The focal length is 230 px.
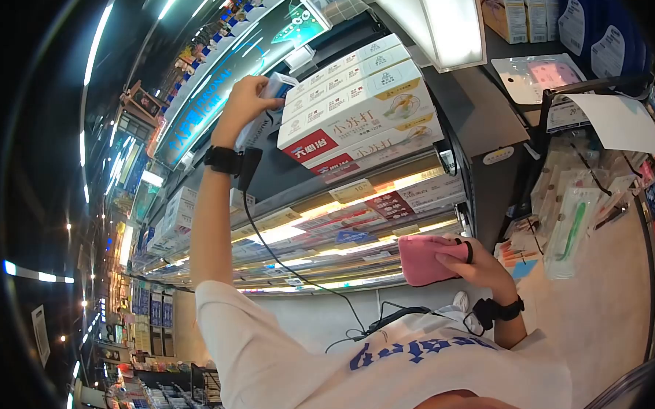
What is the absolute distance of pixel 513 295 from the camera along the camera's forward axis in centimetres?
25.8

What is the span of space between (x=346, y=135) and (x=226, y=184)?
0.187 m

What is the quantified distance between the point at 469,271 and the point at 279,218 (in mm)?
349

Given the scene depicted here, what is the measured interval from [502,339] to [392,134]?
1.388 feet

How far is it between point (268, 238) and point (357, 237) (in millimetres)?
259

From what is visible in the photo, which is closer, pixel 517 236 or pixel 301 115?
pixel 301 115

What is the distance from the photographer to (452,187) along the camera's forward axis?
0.386m

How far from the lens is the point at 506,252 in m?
0.563

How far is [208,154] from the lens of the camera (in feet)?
0.894

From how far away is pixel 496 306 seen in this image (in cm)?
28.2

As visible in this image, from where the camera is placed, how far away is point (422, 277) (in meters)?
0.349

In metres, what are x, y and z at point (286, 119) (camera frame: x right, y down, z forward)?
(-0.058, -0.116, 0.291)

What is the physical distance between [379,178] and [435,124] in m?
0.118

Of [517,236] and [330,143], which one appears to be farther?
[517,236]

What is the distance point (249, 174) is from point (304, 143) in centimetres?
12.7

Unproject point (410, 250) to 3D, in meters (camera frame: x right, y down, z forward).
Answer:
(0.131, 0.073, 0.334)

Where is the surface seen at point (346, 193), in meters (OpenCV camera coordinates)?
(0.030, -0.017, 0.356)

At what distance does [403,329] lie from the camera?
1.308ft

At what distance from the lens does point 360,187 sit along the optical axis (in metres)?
0.338

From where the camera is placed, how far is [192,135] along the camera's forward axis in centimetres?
75.4
